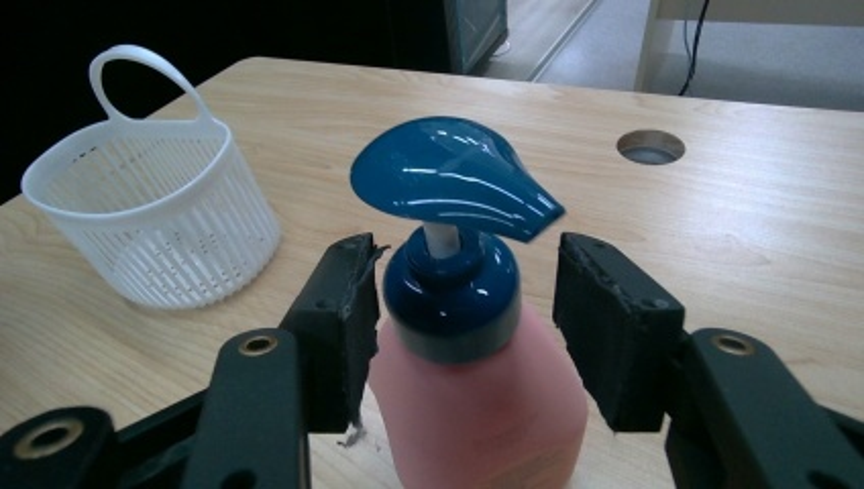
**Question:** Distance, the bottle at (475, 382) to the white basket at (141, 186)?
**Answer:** 0.34 metres

